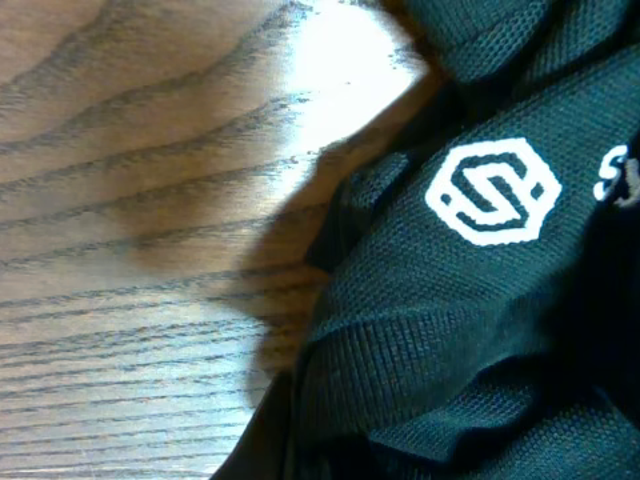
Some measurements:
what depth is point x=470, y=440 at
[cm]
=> 9.4
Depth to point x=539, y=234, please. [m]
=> 0.077
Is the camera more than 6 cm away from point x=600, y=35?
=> yes
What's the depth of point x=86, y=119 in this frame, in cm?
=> 8.7
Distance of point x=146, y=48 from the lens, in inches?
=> 3.3
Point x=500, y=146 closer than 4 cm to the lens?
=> no
